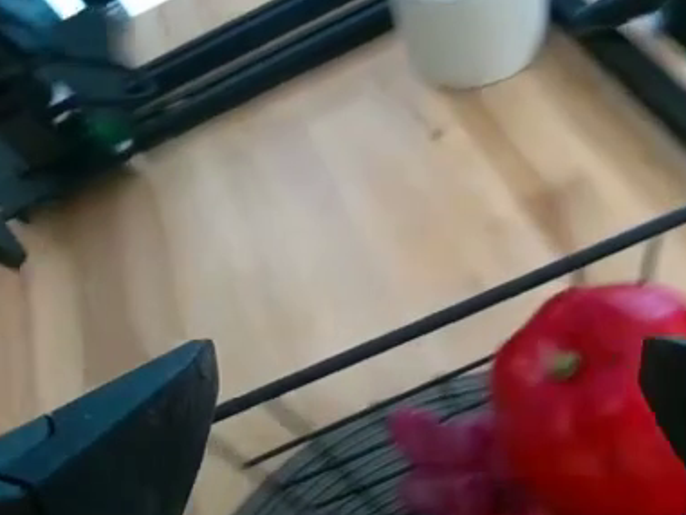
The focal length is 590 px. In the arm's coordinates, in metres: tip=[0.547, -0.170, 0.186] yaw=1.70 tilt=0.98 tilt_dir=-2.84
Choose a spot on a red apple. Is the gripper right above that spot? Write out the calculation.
Red apple: at (594, 407)
Spot straight below the gripper: (484, 487)
Error right in the image ≈ 0.033 m
Error up in the image ≈ 0.006 m
Image right, in the arm's axes = (cos(yaw), sin(yaw)) = (cos(1.70), sin(1.70)) = (-0.129, 0.992)
Image up, in the arm's axes = (-sin(yaw), cos(yaw)) = (-0.992, -0.129)
Move = error right * image right + error up * image up = 0.033 * (-0.129, 0.992) + 0.006 * (-0.992, -0.129) = (-0.010, 0.032) m
Target = tip + move = (0.547, -0.170) + (-0.010, 0.032) = (0.537, -0.138) m
Distance to move = sqrt((-0.010)^2 + 0.032^2) = 0.034 m
Lined up (within 0.02 m)? 0.034 >= 0.02, so no
